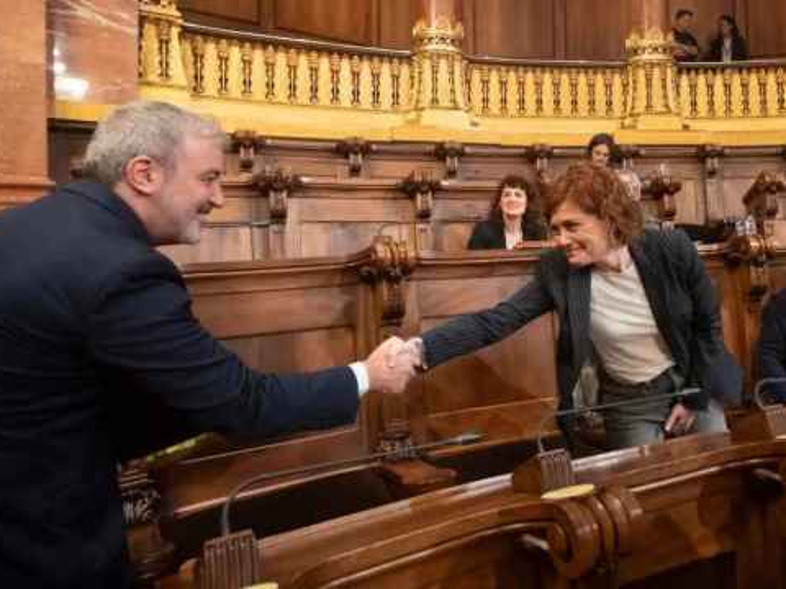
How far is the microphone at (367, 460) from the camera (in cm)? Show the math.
Opposite edges: (219, 534), (482, 435)
True size across the view: about 36.7 cm
Size in the image = sqrt((482 - 219)^2 + (534 - 435)^2) = 281 px
Focal length: about 800 px
Distance = focal length * true size / size in the image = 800 * 36.7 / 281 = 104.5 cm
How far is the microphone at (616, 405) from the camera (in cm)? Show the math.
Opposite edges: (536, 451), (696, 387)
True size across the view: about 37.6 cm
Size in the image = sqrt((696 - 536)^2 + (451 - 387)^2) = 172 px
Distance = focal length * true size / size in the image = 800 * 37.6 / 172 = 174.9 cm
